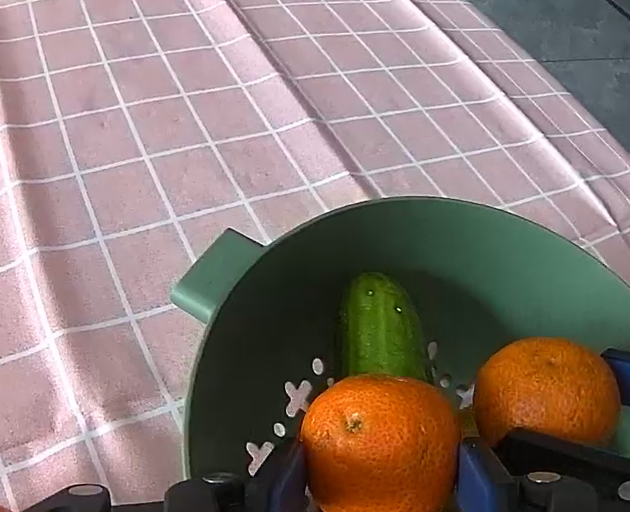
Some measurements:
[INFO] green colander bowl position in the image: column 467, row 234
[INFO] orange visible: yes
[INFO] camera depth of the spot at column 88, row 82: 13.9 inches
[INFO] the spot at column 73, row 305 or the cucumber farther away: the spot at column 73, row 305
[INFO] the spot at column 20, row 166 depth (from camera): 11.7 inches
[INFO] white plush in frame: no
